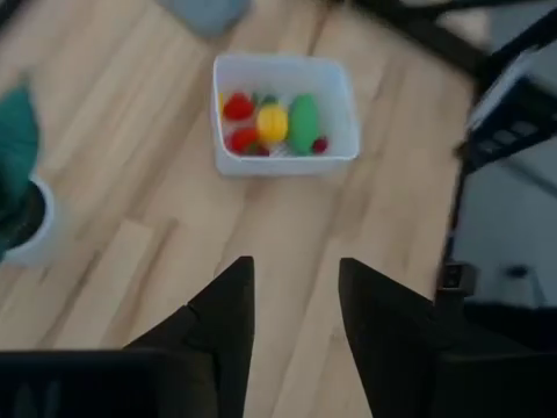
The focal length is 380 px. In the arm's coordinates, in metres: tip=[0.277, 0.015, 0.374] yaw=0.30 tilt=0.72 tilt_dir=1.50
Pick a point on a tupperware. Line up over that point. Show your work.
Tupperware: pixel (284, 161)
Spot straight below the gripper: (175, 320)
Offset right in the image ≈ 0.119 m
Offset up in the image ≈ 0.199 m
Image right, in the arm's axes = (cos(yaw), sin(yaw)) = (cos(0.30), sin(0.30)) = (0.955, 0.296)
Image up, in the arm's axes = (-sin(yaw), cos(yaw)) = (-0.296, 0.955)
Move = offset right × image right + offset up × image up = 0.119 × (0.955, 0.296) + 0.199 × (-0.296, 0.955) = (0.055, 0.225) m
Target = tip + move = (0.277, 0.015) + (0.055, 0.225) = (0.332, 0.240) m
Length of the move = √(0.055² + 0.225²) = 0.232 m
Lined up to begin with (within 0.02 m)? 0.232 ≥ 0.02, so no
